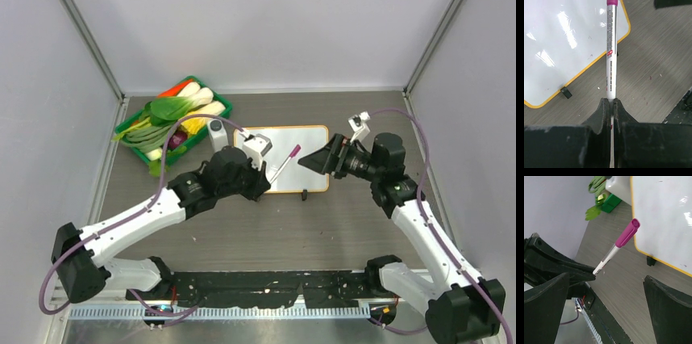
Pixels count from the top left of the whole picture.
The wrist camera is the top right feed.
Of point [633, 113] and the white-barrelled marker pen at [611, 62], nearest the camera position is the white-barrelled marker pen at [611, 62].
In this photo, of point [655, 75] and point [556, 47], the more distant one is point [655, 75].
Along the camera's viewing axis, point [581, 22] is 0.277 m out.
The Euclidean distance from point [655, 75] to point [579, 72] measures 0.215 m.
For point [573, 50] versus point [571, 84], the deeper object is point [571, 84].
